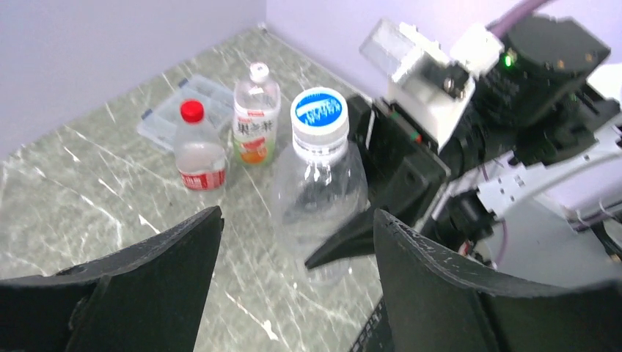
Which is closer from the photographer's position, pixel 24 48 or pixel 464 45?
pixel 464 45

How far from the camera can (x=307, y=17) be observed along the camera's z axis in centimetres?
88.0

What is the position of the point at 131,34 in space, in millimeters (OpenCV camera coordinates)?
(-370, -297, 650)

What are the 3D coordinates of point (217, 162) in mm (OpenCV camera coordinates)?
(-156, -26, 532)

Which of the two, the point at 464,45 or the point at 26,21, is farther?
the point at 26,21

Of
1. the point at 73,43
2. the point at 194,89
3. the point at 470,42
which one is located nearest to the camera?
the point at 470,42

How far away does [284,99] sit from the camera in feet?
2.634

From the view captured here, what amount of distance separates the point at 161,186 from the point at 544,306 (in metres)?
0.652

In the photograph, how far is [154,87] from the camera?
74.4 cm

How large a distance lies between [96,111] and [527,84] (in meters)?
0.774

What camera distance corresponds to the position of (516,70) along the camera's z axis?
20.3 cm

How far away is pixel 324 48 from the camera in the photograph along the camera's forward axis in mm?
909

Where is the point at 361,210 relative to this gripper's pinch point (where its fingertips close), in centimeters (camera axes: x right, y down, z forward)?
(4.4, 0.6, 8.4)

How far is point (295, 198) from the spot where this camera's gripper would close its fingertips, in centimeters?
5.5

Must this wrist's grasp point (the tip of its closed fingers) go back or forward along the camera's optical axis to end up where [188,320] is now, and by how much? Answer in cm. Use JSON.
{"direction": "back", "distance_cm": 4.1}

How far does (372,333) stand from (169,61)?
0.749 metres

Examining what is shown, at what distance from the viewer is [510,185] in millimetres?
501

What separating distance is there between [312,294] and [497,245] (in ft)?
1.393

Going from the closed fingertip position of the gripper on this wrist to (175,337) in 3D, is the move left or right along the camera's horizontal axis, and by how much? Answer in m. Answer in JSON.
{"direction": "left", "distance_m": 0.036}

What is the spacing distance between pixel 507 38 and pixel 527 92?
0.037 m

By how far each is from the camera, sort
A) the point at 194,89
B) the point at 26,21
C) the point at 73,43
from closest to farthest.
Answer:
the point at 26,21, the point at 73,43, the point at 194,89

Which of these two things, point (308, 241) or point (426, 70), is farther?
point (308, 241)

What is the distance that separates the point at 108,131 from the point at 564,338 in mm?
774

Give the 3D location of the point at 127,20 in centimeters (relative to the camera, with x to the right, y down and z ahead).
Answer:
(-36.5, -31.6, 62.7)

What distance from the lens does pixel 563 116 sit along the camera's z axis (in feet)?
0.838

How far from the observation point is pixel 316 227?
0.229 m

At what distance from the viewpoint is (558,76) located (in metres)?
0.190
